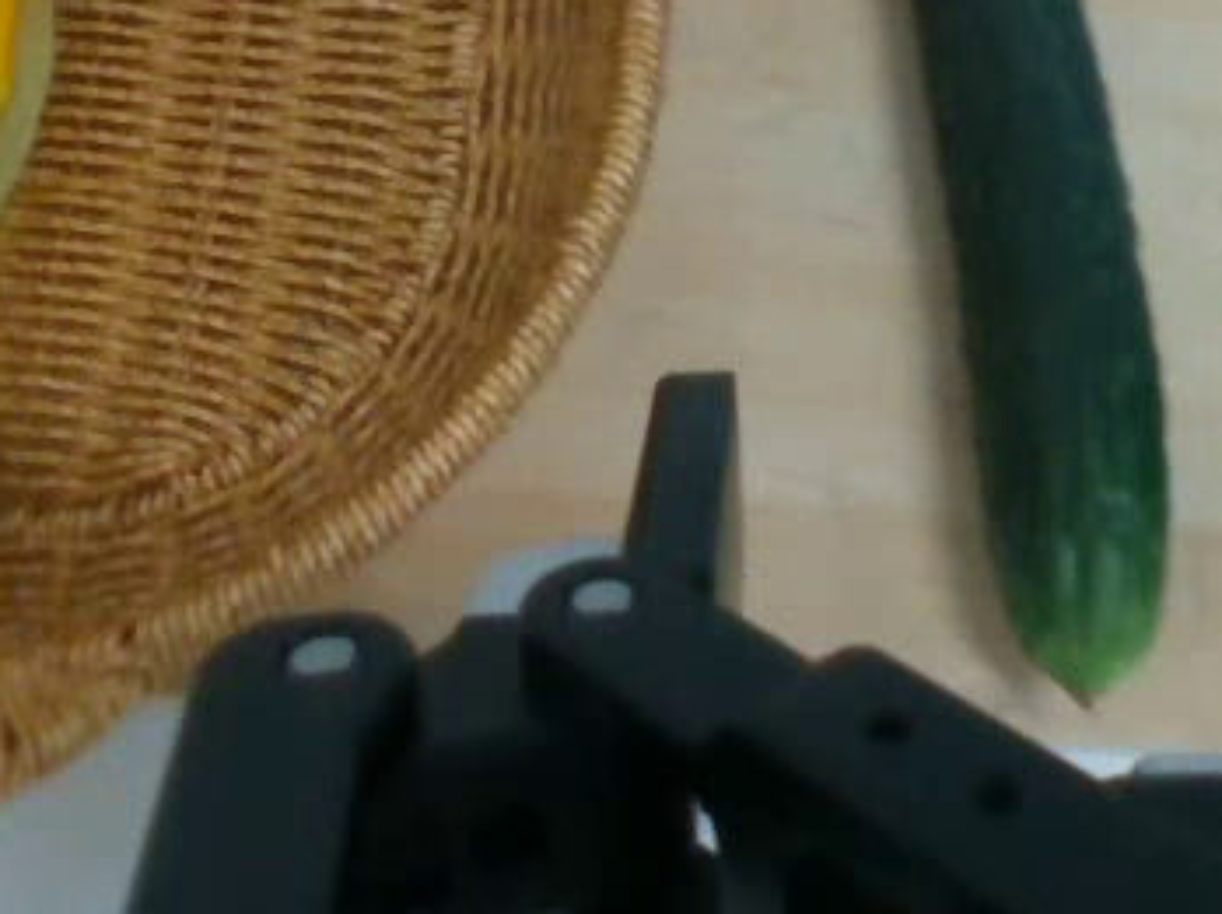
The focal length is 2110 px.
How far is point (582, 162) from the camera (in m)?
0.425
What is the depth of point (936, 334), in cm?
46.5
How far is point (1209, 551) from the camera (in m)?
0.450
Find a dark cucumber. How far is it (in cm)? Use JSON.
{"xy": [1059, 351], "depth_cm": 42.4}
